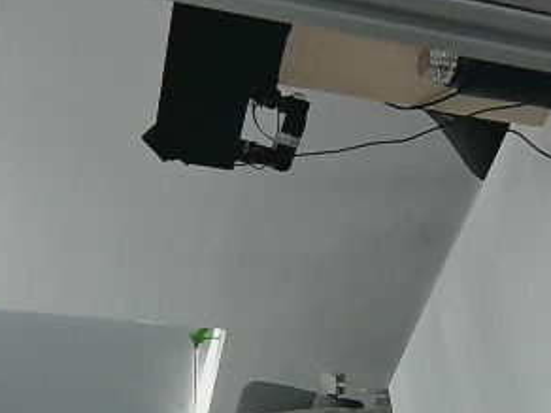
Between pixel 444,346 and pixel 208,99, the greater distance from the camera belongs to pixel 444,346.
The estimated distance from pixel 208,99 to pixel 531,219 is 0.5 m.
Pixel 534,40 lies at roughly 0.4 m from the camera.
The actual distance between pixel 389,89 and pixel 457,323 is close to 0.5 m.
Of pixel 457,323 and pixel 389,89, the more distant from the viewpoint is pixel 457,323.
